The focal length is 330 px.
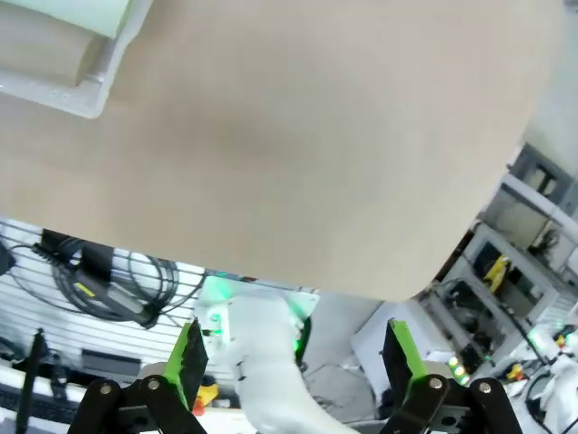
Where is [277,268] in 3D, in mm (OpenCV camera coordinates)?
(-15, 66, 421)

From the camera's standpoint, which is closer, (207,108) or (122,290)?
(207,108)

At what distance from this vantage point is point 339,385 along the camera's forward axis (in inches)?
86.52

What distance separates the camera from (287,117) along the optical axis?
0.32 m

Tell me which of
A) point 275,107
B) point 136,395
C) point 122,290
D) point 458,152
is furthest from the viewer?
point 122,290

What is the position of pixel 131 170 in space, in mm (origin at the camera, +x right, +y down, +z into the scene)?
(-160, -48, 310)

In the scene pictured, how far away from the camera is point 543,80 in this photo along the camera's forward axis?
36.2cm

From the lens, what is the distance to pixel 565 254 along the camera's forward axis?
1659 millimetres

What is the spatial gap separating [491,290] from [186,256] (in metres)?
2.05

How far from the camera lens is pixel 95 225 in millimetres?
329

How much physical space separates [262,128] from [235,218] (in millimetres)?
107

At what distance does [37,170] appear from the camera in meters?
0.28

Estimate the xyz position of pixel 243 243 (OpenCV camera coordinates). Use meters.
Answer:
(-0.054, 0.032, 0.389)

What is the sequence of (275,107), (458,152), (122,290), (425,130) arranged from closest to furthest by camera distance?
1. (275,107)
2. (425,130)
3. (458,152)
4. (122,290)

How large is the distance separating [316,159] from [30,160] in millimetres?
312

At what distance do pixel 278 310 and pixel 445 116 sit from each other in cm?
44.8

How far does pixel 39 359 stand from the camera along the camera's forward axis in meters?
0.42

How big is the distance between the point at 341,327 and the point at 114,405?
1.90 metres

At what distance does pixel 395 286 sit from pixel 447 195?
0.17 meters

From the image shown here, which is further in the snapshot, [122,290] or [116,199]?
[122,290]

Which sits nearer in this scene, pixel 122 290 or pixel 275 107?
pixel 275 107

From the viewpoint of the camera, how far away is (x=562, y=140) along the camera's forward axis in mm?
1562

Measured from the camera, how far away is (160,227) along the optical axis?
35.1 cm
